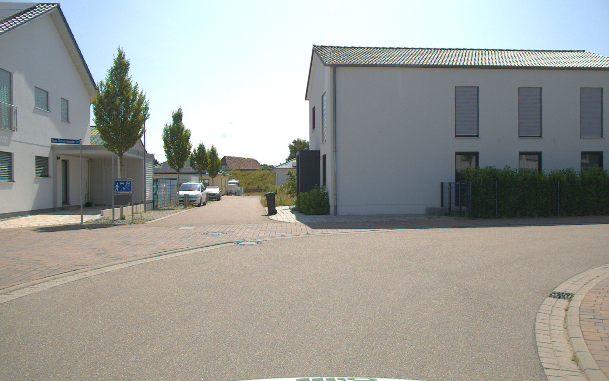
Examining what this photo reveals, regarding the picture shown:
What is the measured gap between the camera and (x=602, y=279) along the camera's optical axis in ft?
28.0

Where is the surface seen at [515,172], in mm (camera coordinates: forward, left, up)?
(22140, -8928, 610)

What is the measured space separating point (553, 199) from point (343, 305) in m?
15.8

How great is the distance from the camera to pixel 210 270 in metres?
9.05

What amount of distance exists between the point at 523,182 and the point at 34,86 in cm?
2067

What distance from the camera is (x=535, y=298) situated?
23.6 ft

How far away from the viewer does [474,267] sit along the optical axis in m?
9.70

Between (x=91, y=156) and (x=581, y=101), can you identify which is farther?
(x=91, y=156)

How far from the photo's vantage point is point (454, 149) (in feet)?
72.0

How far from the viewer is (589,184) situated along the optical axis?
19.8 metres

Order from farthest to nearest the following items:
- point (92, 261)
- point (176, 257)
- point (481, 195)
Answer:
point (481, 195)
point (176, 257)
point (92, 261)

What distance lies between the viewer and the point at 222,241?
13.2 m

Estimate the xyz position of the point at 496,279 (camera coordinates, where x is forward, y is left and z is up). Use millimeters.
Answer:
(8570, -3133, -1471)

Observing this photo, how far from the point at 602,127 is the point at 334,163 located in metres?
12.1

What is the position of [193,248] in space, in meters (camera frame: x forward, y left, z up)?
(12.01, 2.73, -1.35)

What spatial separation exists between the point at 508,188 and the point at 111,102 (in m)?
15.4

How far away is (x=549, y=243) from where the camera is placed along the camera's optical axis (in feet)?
42.5

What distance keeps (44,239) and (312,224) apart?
321 inches

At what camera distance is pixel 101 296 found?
22.6 feet

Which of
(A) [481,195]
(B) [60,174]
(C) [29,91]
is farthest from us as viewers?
(B) [60,174]

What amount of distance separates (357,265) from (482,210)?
10.9 meters

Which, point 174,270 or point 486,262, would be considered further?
point 486,262

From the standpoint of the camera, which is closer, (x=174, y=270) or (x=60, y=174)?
(x=174, y=270)
